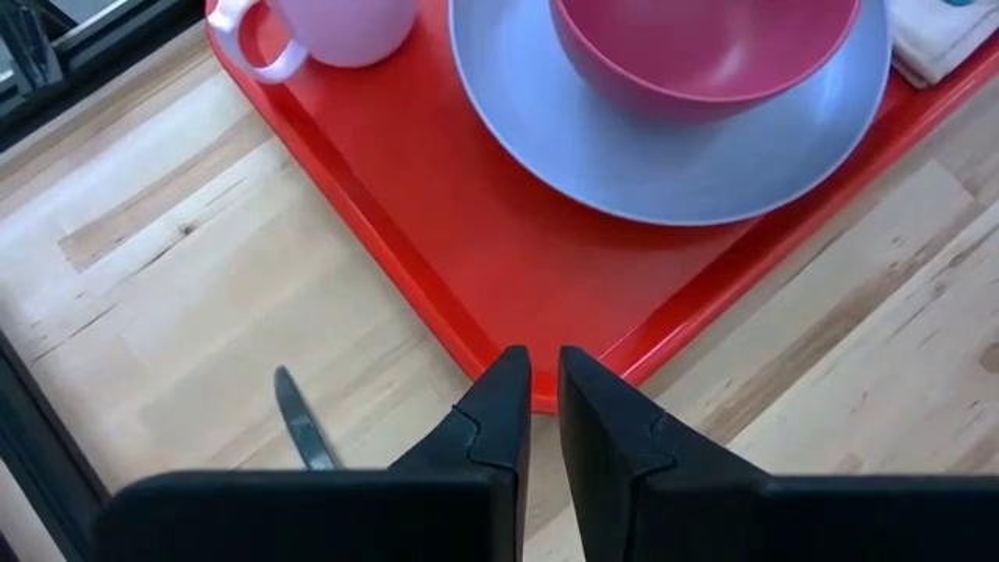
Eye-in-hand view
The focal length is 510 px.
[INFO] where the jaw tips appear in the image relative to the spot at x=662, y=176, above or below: Below
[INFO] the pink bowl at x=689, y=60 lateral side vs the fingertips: Right
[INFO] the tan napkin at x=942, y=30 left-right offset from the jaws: 256 mm right
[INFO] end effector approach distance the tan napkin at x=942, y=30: 244 mm
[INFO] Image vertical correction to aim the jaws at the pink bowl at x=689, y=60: Up
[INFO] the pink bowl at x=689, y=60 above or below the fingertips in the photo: Above
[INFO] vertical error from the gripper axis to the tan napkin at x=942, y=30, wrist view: 97 mm up
